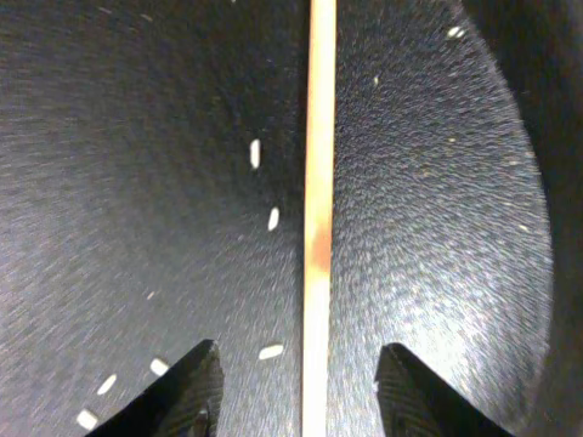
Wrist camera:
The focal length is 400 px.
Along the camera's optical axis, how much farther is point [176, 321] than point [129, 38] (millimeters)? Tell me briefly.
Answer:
About 25 mm further away.
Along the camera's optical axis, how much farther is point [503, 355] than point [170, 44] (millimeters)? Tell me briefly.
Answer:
About 30 mm further away.
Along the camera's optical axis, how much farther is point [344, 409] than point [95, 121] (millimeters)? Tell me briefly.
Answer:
About 29 mm further away.
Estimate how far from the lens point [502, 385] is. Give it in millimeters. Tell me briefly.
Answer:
Close to 136 mm.
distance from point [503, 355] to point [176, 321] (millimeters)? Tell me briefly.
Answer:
Estimated: 110 mm.
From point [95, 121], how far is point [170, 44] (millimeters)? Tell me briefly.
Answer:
Close to 29 mm.
